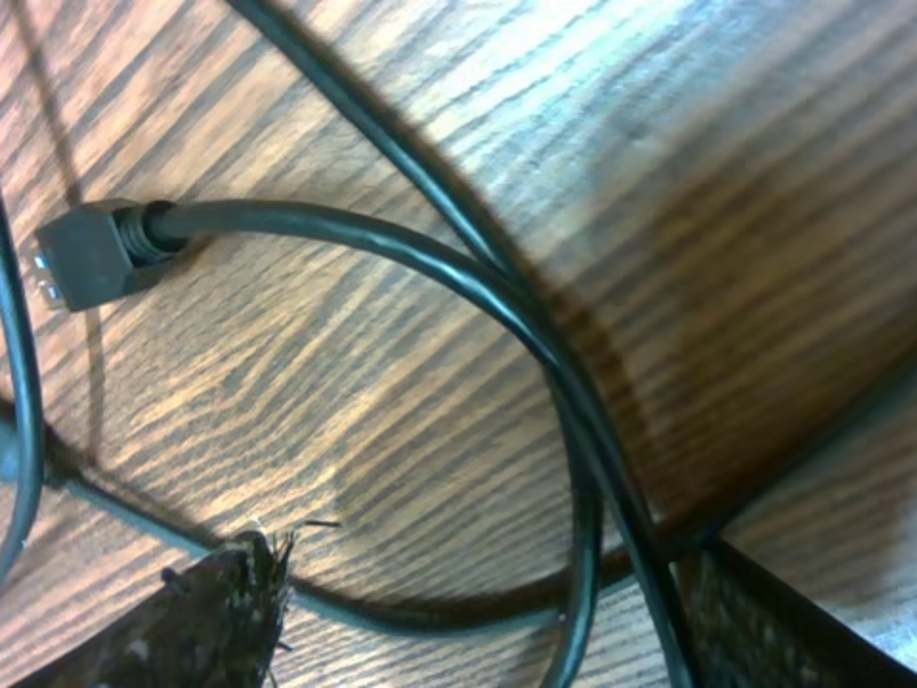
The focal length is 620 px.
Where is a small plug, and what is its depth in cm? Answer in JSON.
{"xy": [100, 258], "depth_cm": 10.4}
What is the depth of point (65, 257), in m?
0.107
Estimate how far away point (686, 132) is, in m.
0.081
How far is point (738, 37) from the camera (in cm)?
7.6
